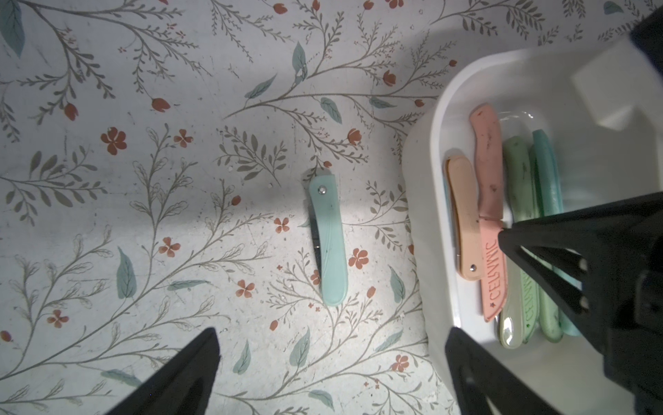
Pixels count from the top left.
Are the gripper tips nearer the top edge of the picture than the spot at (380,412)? Yes
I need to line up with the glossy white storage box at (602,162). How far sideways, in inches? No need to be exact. Right 8in
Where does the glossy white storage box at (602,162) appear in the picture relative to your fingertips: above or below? Above
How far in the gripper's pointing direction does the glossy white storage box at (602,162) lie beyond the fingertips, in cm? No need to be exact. 11cm
